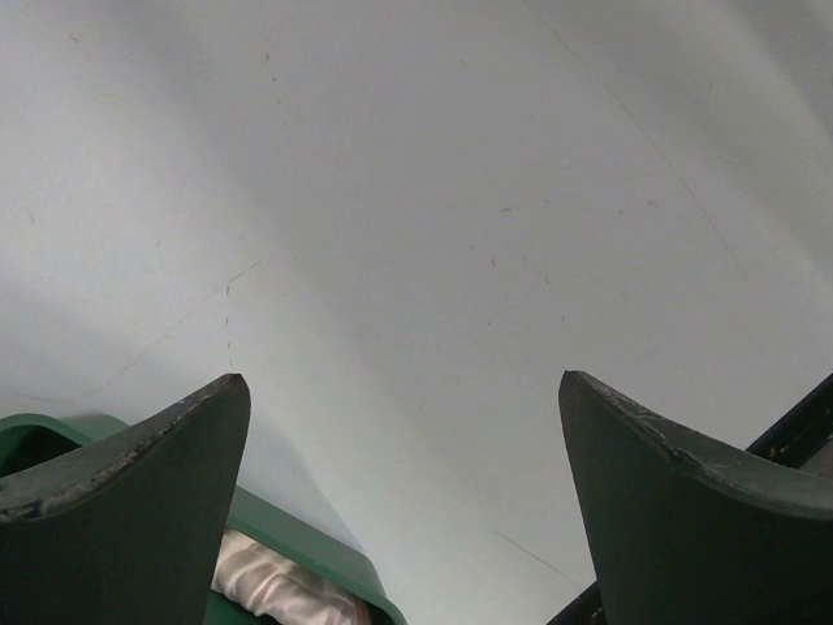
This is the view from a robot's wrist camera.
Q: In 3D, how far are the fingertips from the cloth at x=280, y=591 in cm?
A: 22.4 cm
